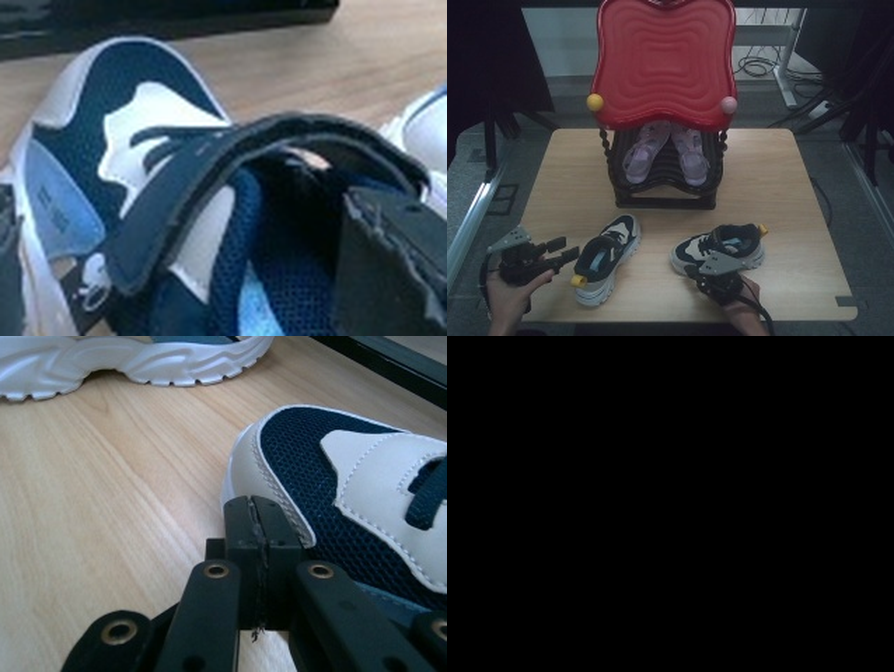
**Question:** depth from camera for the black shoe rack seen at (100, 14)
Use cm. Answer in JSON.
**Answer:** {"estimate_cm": 32.5}

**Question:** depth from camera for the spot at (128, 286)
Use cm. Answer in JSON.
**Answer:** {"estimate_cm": 14.2}

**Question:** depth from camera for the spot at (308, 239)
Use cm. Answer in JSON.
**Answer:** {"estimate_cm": 17.5}

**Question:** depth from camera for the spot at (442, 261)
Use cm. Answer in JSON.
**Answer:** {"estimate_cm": 8.8}

